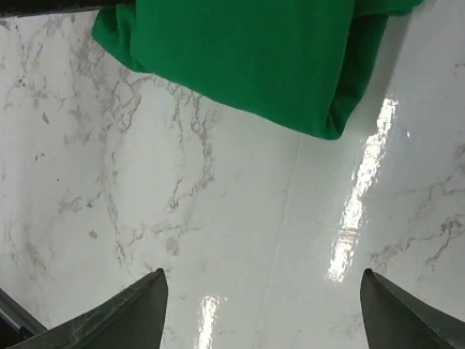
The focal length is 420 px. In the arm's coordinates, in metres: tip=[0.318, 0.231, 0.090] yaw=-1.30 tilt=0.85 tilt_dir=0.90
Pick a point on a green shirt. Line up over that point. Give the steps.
Green shirt: pixel (259, 42)
Going straight down, the gripper lands at: (349, 238)
Offset right in the image ≈ -0.030 m
Offset up in the image ≈ 0.091 m
Image right, in the arm's axes = (cos(yaw), sin(yaw)) = (cos(-1.30), sin(-1.30)) = (0.267, -0.964)
Image up, in the arm's axes = (-sin(yaw), cos(yaw)) = (0.964, 0.267)
Move = offset right × image right + offset up × image up = -0.030 × (0.267, -0.964) + 0.091 × (0.964, 0.267) = (0.080, 0.053) m
New position = tip + move = (0.318, 0.231) + (0.080, 0.053) = (0.398, 0.284) m
Distance to move = √(0.080² + 0.053²) = 0.096 m
Lined up before the move (within 0.02 m)? 0.096 ≥ 0.02, so no
